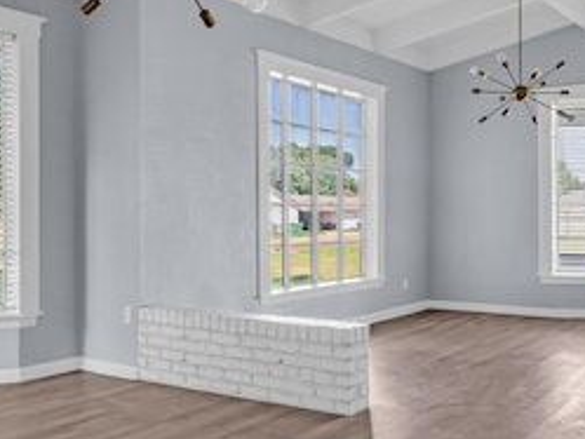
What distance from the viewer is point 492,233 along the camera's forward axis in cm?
902

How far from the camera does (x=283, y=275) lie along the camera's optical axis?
7.19 metres

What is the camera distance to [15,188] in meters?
5.71

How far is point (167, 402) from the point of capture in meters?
5.09

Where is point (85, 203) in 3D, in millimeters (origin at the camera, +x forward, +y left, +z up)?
(6006, 1481, 117)

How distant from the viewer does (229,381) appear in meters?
5.27

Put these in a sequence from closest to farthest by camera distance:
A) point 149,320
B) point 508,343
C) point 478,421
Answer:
point 478,421, point 149,320, point 508,343

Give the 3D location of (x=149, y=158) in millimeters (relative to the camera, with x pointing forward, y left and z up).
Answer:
(5766, 986, 421)

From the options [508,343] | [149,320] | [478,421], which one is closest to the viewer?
[478,421]

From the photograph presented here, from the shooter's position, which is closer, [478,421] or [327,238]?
[478,421]

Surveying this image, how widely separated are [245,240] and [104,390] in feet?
5.80

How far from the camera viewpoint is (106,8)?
5.91 metres

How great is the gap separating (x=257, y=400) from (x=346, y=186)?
3.48 meters

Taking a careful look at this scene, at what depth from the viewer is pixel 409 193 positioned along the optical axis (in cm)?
904

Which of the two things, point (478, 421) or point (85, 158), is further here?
point (85, 158)

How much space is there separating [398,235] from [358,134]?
3.95 feet

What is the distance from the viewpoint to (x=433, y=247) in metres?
9.45

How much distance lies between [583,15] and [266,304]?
13.9 ft

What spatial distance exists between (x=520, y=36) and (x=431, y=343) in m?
3.28

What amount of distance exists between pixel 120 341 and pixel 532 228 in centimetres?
483

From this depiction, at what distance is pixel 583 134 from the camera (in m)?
8.58

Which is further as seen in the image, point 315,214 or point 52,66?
point 315,214

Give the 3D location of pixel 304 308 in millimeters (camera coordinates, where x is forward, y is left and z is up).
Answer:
(7377, -110, -797)
